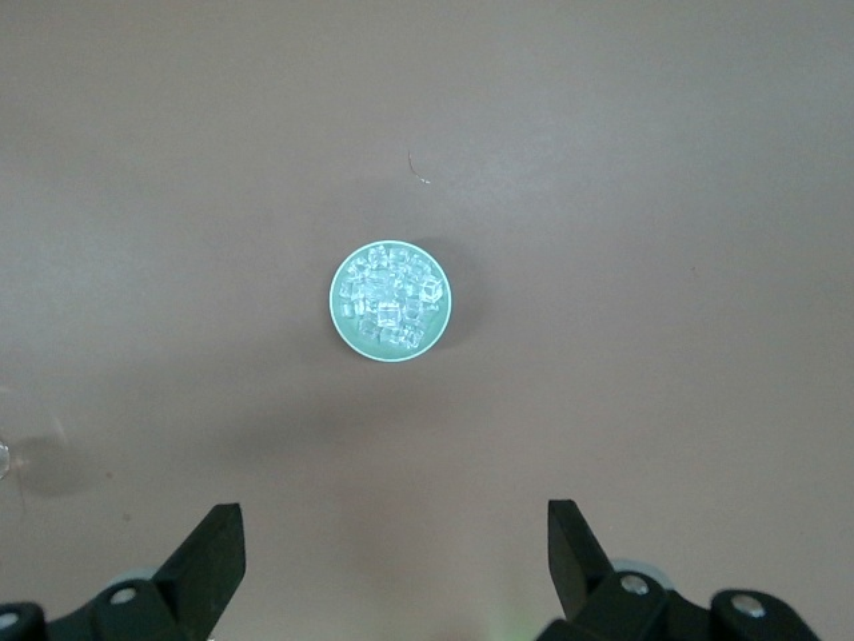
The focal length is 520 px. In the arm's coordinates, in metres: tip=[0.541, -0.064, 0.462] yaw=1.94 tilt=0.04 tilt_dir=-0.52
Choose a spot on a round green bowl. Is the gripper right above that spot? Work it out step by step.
Round green bowl: at (375, 347)
Where the gripper would land: (429, 321)
Error right in the picture ≈ -0.062 m
Error up in the picture ≈ -0.030 m
Picture right, in the arm's axes = (cos(yaw), sin(yaw)) = (cos(1.94), sin(1.94)) = (-0.361, 0.933)
Picture up, in the arm's axes = (-sin(yaw), cos(yaw)) = (-0.933, -0.361)
Move = error right × picture right + error up × picture up = -0.062 × (-0.361, 0.933) + (-0.030) × (-0.933, -0.361) = (0.050, -0.047) m
Goal = tip + move = (0.541, -0.064) + (0.050, -0.047) = (0.591, -0.111) m
Length of the move = √(0.050² + (-0.047)²) = 0.069 m
Lined up (within 0.02 m)? 0.069 ≥ 0.02, so no
